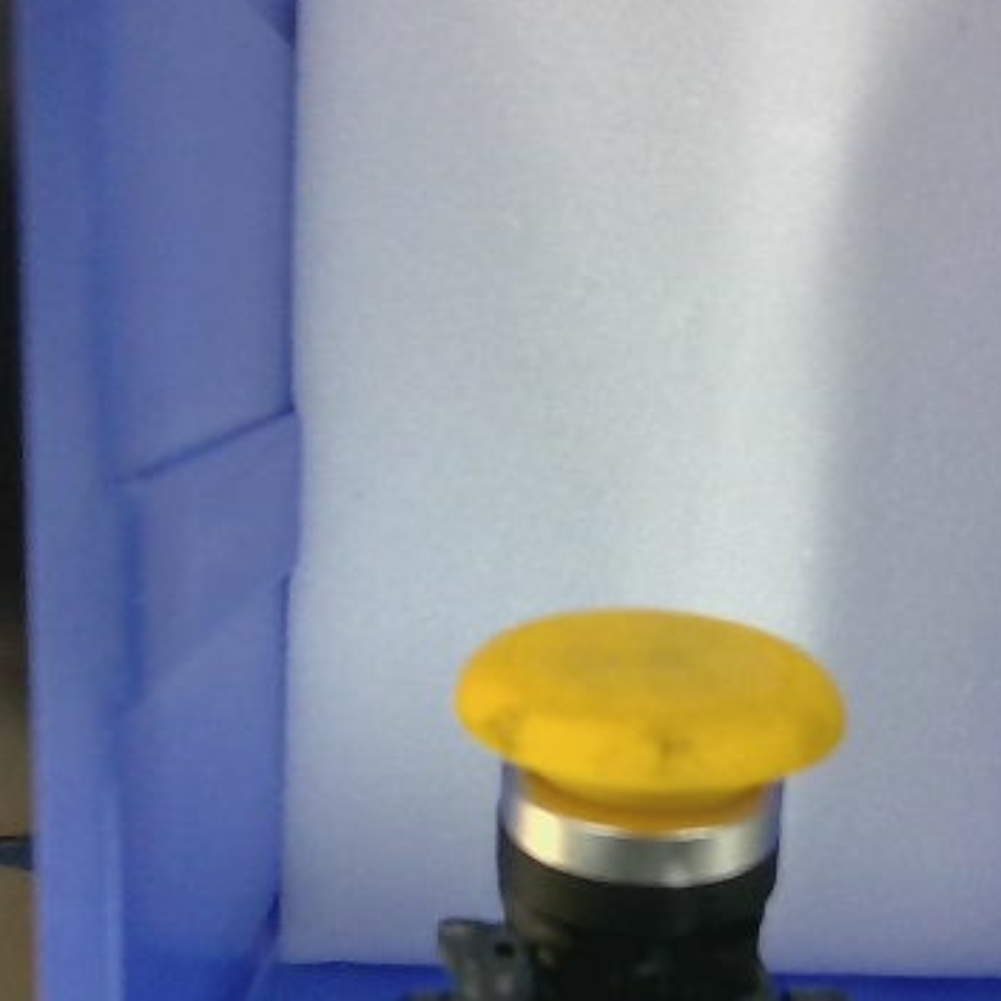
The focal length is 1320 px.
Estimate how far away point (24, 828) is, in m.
0.329
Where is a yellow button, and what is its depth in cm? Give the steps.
Location: (627, 706)
Edges: (456, 698), (842, 719)
Size in the image = √((842 − 456)² + (719 − 698)²) = 387 px
Real size ≈ 4.2 cm
Depth = focal length × real size ÷ size in the image = 1320 × 4.2 ÷ 387 = 14.3 cm
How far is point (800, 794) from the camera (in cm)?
28.8
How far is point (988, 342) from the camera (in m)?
0.268
